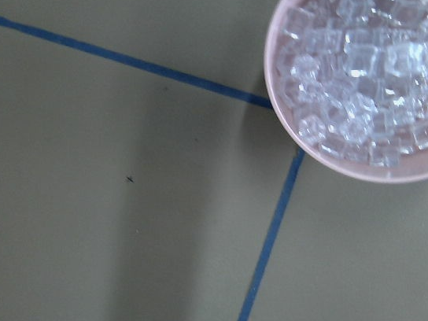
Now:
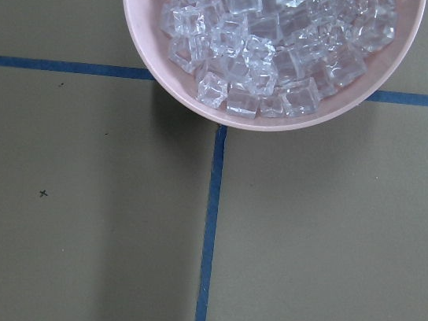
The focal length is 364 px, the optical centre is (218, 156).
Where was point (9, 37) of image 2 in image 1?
[126, 35]
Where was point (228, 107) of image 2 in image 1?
[322, 145]
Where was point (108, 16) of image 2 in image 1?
[220, 36]
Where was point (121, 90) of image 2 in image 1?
[218, 104]
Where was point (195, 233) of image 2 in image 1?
[256, 240]
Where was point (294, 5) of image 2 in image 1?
[397, 75]
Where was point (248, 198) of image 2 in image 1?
[308, 220]
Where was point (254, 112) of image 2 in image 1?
[341, 154]
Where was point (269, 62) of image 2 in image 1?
[367, 118]
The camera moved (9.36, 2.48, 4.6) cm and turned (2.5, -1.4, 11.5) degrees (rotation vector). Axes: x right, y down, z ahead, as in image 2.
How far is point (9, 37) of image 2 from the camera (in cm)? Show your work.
Same point in image 1: (126, 35)
Lens distortion: small
Without the rotation = (126, 35) rotated by (-2.5, 1.4, -11.5) degrees = (116, 72)
Shift in x = 116 - 9 = 107 px
Pixels from centre = 116 - 218 = -102 px
Depth = (focal length * move right - pixels from centre * move ahead) / shift = (364 * 9.36 - (-102) * 4.6) / 107 = (3407.04 - (-469.2)) / 107 = 3876.24 / 107 = 36.2 cm
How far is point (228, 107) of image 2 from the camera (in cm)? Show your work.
Same point in image 1: (322, 145)
Lens distortion: small
Without the rotation = (322, 145) rotated by (-2.5, 1.4, -11.5) degrees = (329, 139)
Shift in x = 329 - 228 = 101 px
Pixels from centre = 329 - 218 = 111 px
Depth = (focal length * move right - pixels from centre * move ahead) / shift = (364 * 9.36 - 111 * 4.6) / 101 = (3407.04 - 510.6) / 101 = 2896.44 / 101 = 28.7 cm
